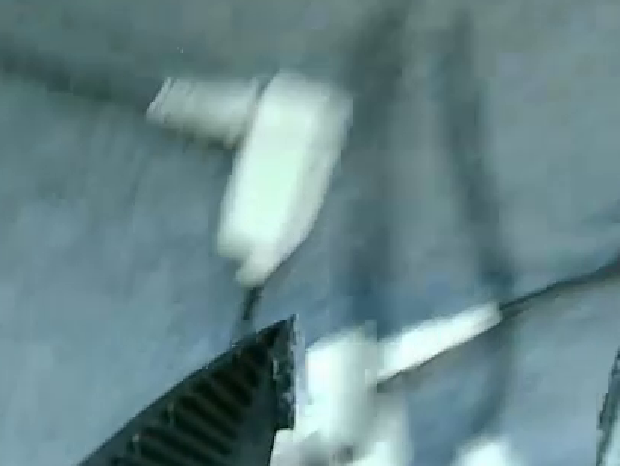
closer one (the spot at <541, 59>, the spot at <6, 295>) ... the spot at <541, 59>
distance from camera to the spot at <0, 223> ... 11 inches
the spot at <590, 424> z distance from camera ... 8 inches
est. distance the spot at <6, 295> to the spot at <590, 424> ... 9 inches
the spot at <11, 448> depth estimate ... 11 inches
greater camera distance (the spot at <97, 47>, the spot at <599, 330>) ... the spot at <97, 47>
